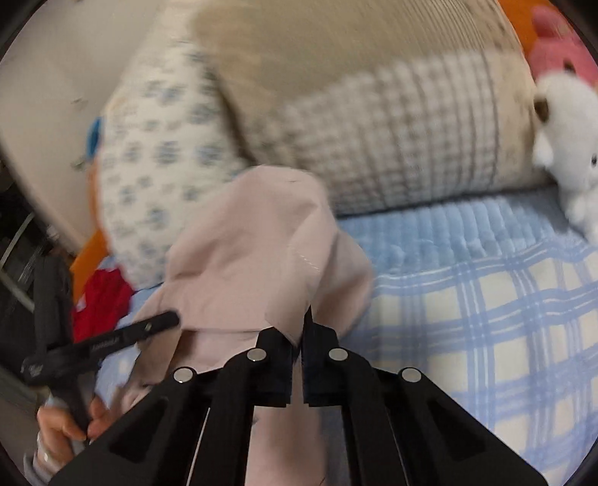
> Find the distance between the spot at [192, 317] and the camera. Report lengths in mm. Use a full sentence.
Seen from the camera, the spot at [192, 317] lies at a depth of 220 millimeters.
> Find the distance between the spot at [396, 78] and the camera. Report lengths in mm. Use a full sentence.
Seen from the camera, the spot at [396, 78] lies at a depth of 141 millimeters.
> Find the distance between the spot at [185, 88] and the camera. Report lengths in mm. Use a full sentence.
Seen from the camera, the spot at [185, 88] lies at a depth of 248 millimeters.
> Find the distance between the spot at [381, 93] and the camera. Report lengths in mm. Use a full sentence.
Seen from the camera, the spot at [381, 93] lies at a depth of 154 millimeters.
